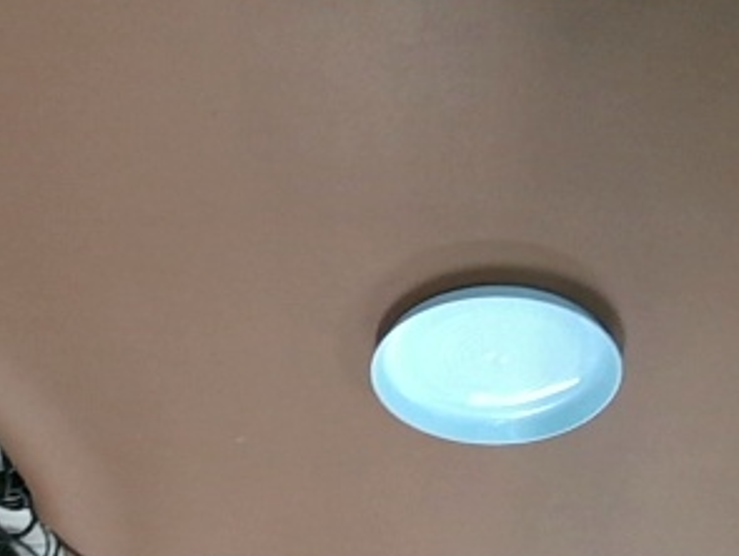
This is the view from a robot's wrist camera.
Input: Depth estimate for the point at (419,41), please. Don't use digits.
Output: Fifty-six centimetres.
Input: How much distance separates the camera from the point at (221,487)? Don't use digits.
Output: Ninety-three centimetres.
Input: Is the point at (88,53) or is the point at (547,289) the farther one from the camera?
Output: The point at (547,289).
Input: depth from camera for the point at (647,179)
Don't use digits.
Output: Sixty-two centimetres.
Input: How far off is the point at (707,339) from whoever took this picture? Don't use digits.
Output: Seventy-two centimetres.
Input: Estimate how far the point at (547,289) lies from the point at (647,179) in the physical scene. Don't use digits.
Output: Eleven centimetres.
